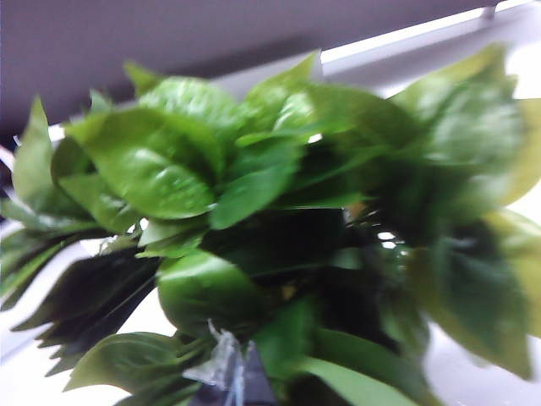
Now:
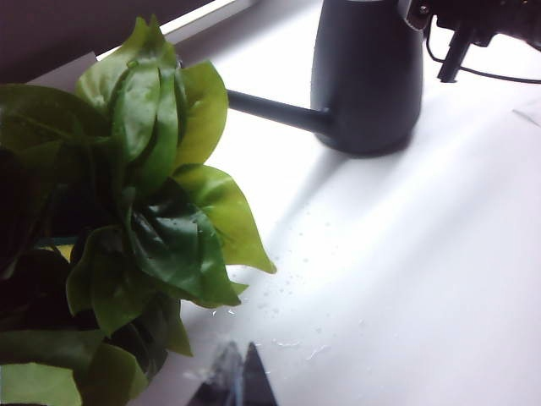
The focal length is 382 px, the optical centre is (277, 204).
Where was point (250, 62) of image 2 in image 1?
hidden
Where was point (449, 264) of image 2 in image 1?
out of view
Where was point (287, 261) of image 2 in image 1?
hidden
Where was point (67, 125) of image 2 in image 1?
[386, 137]
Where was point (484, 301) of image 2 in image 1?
out of view
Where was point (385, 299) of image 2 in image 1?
out of view
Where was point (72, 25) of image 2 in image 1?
[301, 29]
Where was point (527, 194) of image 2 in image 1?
out of view
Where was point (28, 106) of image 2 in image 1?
[358, 112]
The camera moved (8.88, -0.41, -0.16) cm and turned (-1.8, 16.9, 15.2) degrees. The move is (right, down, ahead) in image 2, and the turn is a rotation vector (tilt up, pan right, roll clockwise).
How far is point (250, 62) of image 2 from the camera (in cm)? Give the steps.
Same point in image 1: hidden, so can't triangulate
Estimated depth ≈ 60.0 cm
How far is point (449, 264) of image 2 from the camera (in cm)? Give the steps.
Same point in image 1: out of view, so can't triangulate
Estimated depth ≈ 39.4 cm
